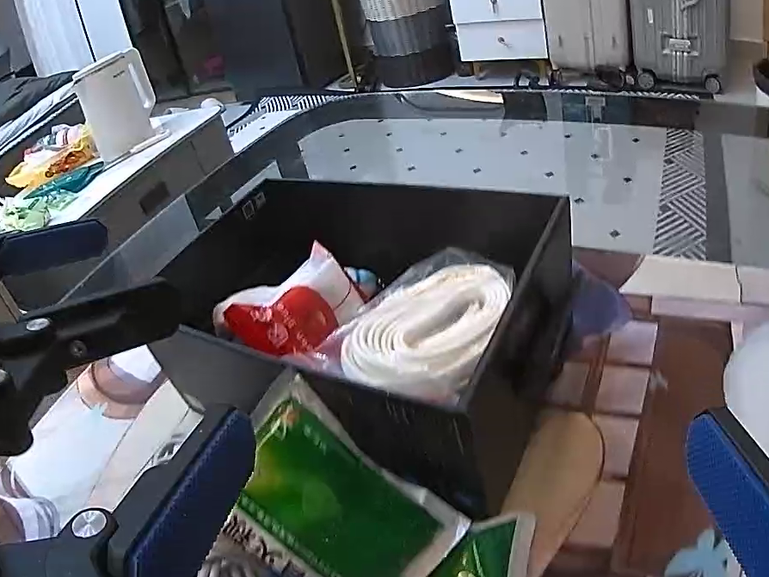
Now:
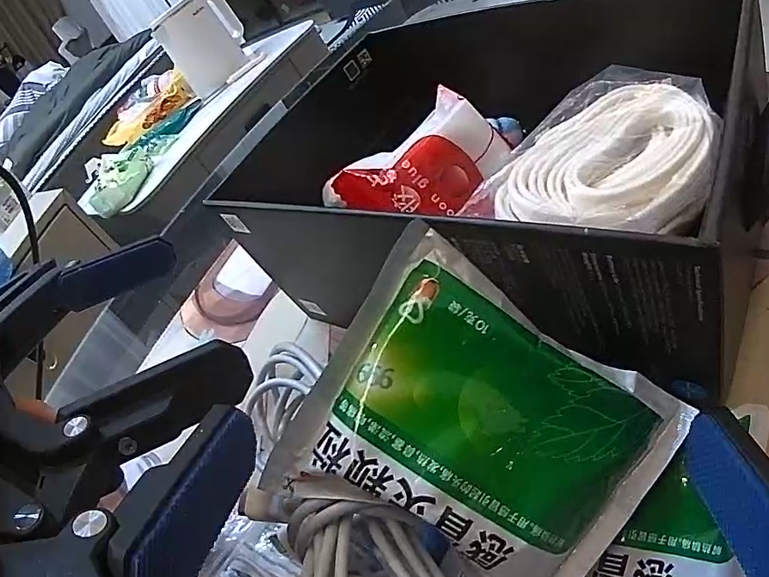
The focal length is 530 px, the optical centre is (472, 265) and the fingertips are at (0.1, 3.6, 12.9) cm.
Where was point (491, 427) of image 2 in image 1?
[322, 512]
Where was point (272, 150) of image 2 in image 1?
[180, 268]
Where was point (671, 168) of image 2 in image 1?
[473, 339]
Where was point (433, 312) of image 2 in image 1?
[292, 431]
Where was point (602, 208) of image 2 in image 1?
[415, 365]
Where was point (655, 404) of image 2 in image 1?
[438, 514]
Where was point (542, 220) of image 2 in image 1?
[367, 374]
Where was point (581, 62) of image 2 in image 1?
[428, 237]
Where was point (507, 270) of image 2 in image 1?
[341, 407]
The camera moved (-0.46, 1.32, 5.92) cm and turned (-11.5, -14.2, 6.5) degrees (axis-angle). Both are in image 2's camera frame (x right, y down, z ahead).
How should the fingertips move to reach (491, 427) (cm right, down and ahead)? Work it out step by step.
Match in image 1: (322, 512)
Lens distortion: too large to triangulate
Estimated depth ≈ 10.7 cm
Right of the camera = (x − centre x) × depth ÷ focal length = (491 − 472) × 10.7 ÷ 530 = 0.4 cm
Down from the camera = (y − centre y) × depth ÷ focal length = (427 − 265) × 10.7 ÷ 530 = 3.3 cm
Offset = (right, down, depth) − fingertips = (0.4, 3.3, 10.7) − (0.1, 3.6, 12.9) = (0.3, -0.3, -2.2) cm
Between the fingers? yes
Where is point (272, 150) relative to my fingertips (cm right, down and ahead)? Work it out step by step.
Match in image 1: (180, 268)
Lens distortion: too large to triangulate
Estimated depth ≈ 20.1 cm
Right of the camera ≈ -8.2 cm
Down from the camera ≈ -4.7 cm
Offset = (right, down, depth) − fingertips = (-8.2, -4.7, 20.1) − (0.1, 3.6, 12.9) = (-8.3, -8.3, 7.2) cm
Between the fingers? no
